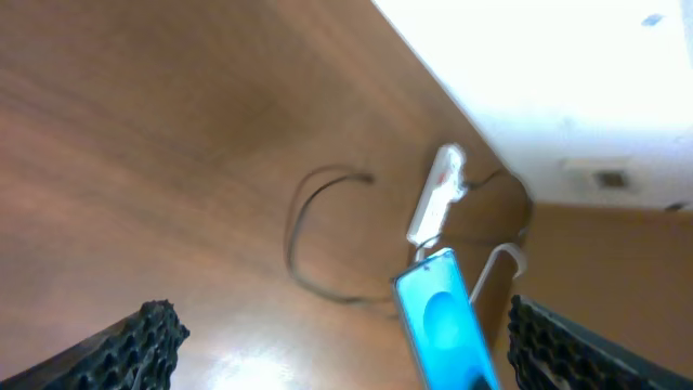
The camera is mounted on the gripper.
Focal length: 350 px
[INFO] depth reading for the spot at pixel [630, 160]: 27.7 inches.
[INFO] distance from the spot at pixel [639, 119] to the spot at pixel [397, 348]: 23.3 inches.
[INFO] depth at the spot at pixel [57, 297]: 13.7 inches.
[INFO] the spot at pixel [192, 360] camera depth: 17.1 inches.
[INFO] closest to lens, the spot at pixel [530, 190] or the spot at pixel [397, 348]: The spot at pixel [397, 348].
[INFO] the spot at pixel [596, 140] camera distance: 27.1 inches.
